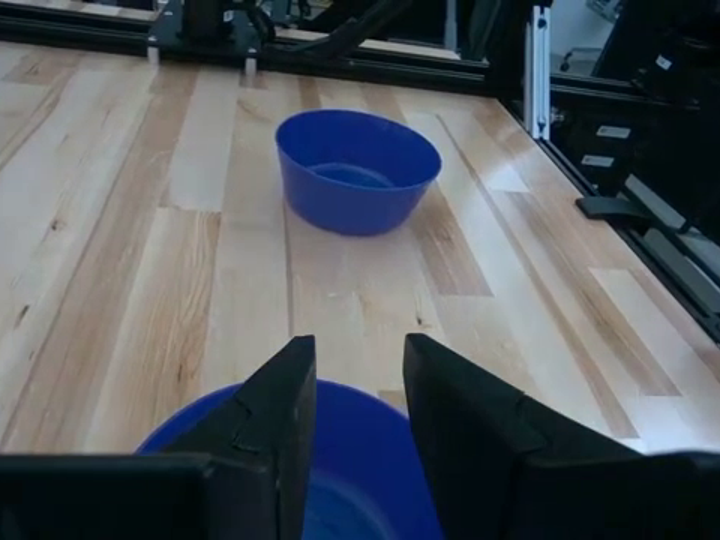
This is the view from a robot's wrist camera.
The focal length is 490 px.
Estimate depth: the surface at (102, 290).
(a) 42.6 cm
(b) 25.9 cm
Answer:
(b) 25.9 cm
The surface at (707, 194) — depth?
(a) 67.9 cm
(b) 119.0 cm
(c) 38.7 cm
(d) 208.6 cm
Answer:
(d) 208.6 cm
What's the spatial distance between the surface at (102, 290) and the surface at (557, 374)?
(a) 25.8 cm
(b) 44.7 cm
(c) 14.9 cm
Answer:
(a) 25.8 cm
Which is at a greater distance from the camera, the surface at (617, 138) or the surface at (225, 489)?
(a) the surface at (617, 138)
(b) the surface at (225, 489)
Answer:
(a) the surface at (617, 138)
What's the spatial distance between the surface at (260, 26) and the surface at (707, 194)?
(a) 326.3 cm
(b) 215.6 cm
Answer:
(b) 215.6 cm
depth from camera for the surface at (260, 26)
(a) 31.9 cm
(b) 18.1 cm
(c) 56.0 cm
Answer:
(c) 56.0 cm
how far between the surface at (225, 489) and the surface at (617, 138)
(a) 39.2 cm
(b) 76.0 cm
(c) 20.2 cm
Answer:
(b) 76.0 cm
